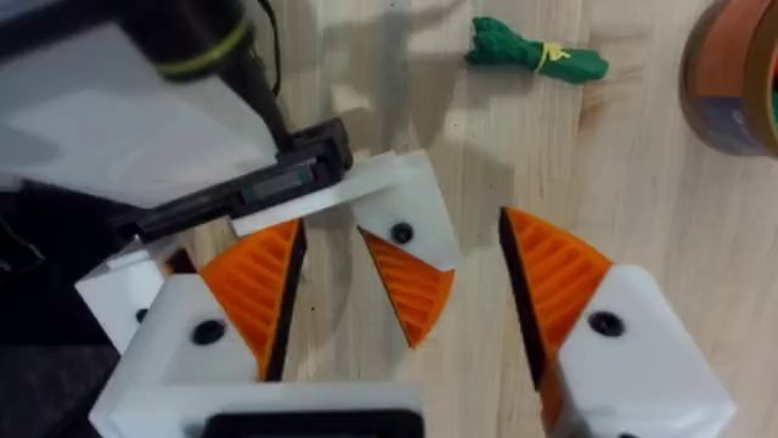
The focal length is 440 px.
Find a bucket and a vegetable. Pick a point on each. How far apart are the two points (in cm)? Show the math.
Bucket: at (736, 73), depth: about 28.4 cm
Vegetable: at (534, 55), depth: about 32.7 cm
Gap across the image: about 11.9 cm
Depth gap = 32.7 - 28.4 = 4.3 cm
Distance = sqrt(gap across the image^2 + depth gap^2) = sqrt(11.9^2 + 4.3^2) = 12.7 cm
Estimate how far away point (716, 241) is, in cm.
39.1
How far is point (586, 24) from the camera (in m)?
0.34
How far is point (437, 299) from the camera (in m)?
0.22
